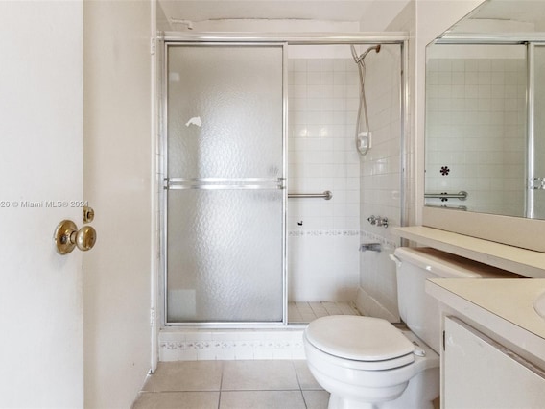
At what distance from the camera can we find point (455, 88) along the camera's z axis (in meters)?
1.51

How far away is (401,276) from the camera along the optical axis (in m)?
1.42

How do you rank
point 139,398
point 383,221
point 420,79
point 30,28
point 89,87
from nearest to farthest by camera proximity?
1. point 30,28
2. point 89,87
3. point 139,398
4. point 420,79
5. point 383,221

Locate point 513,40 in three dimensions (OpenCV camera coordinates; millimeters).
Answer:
(949, -643, 1187)

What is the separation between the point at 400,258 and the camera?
55.1 inches

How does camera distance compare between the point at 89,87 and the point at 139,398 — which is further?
the point at 139,398

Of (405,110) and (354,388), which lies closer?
(354,388)

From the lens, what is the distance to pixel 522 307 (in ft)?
1.85

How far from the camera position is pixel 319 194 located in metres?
2.62

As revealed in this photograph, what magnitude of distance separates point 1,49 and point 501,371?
3.36 feet

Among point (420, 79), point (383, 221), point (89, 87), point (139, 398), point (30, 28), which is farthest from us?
point (383, 221)

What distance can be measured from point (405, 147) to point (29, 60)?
186 cm

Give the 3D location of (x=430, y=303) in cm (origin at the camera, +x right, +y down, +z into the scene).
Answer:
(63, 40, 121)

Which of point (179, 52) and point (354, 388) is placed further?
point (179, 52)

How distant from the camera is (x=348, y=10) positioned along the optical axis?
240cm

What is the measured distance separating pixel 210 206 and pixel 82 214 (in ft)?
3.92

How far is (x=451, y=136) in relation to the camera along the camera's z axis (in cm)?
154

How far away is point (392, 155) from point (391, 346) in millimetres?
1323

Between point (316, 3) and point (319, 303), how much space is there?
242 cm

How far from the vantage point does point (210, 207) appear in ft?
6.31

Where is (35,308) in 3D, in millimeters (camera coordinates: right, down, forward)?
(-438, 192, 558)

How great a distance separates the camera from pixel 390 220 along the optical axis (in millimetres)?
2051

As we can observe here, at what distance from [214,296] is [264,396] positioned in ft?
2.12
